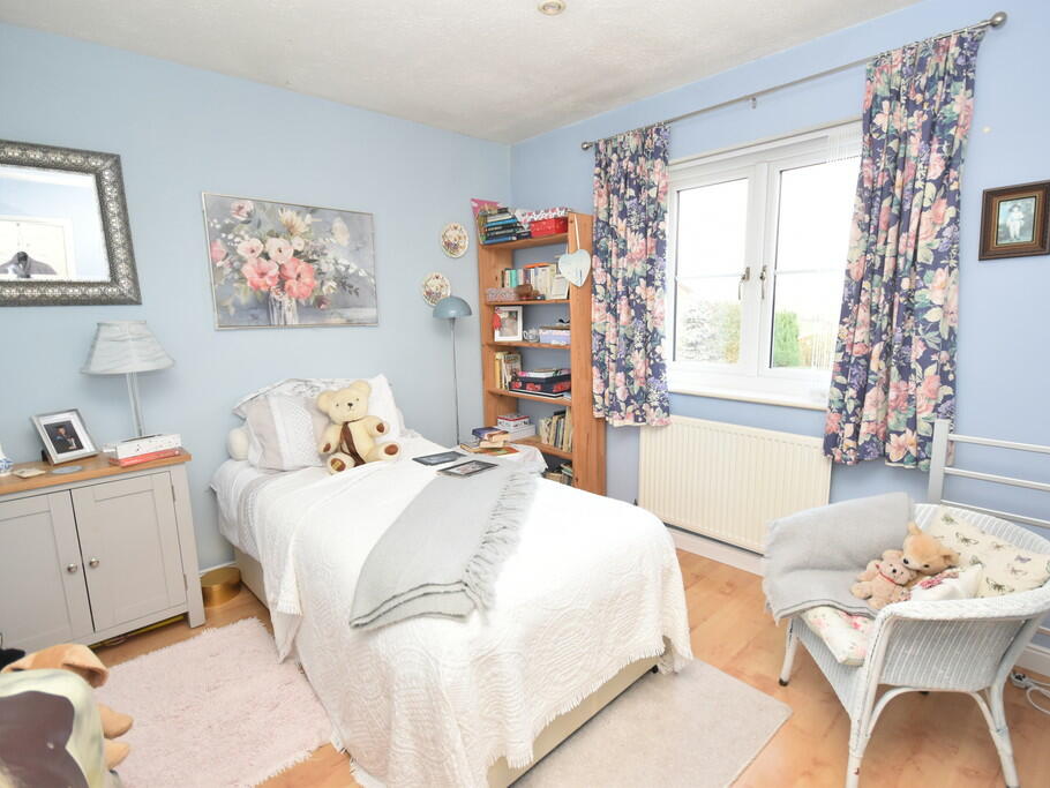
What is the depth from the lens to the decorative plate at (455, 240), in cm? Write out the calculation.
Edges: (454, 222), (454, 258)
Actual size across the line of sight: about 22.4 cm
Size in pixels = 258 - 222 = 36 px
Focal length: about 530 px
Distance from the camera = focal length * actual size / size in pixels = 530 * 22.4 / 36 = 329.8 cm
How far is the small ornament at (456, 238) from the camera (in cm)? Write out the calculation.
Edges: (454, 222), (454, 258)
Actual size across the line of sight: about 22.4 cm
Size in pixels = 258 - 222 = 36 px
Distance from the camera = focal length * actual size / size in pixels = 530 * 22.4 / 36 = 329.8 cm
